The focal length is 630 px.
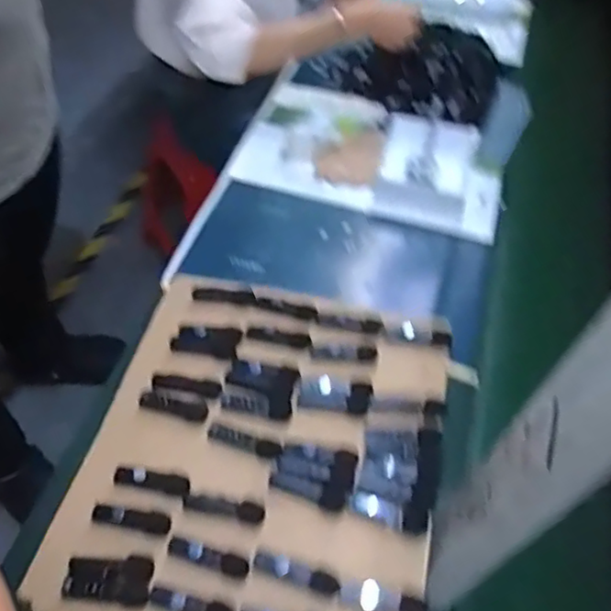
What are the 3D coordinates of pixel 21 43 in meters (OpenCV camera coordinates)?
(-0.302, -0.279, 0.648)

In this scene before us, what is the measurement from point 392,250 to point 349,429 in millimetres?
424

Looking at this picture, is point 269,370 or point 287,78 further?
point 287,78

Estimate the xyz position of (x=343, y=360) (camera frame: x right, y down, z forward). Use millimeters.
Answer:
(36, 52, 609)

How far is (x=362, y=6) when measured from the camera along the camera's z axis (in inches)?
37.88

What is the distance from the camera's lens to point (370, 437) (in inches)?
21.91

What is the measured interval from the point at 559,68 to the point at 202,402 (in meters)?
0.977

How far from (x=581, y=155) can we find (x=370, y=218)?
0.462 metres

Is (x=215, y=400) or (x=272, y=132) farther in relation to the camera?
(x=272, y=132)

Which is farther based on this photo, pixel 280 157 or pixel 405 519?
pixel 280 157

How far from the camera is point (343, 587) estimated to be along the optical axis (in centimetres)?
48.3

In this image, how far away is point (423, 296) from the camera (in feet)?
2.997

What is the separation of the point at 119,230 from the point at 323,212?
1.033m

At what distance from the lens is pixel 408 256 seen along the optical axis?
0.923 m

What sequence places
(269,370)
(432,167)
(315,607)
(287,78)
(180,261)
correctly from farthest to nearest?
1. (287,78)
2. (432,167)
3. (180,261)
4. (269,370)
5. (315,607)

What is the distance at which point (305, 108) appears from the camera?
1.089m

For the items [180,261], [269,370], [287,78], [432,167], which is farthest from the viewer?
[287,78]

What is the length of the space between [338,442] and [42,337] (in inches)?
42.42

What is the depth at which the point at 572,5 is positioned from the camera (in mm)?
1219

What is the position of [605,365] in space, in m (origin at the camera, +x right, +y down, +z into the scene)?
(0.145, 0.029, 0.318)

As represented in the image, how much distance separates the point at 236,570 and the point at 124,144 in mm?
1754

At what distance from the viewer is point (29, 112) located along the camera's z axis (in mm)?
747

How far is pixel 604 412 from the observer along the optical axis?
1.082 feet
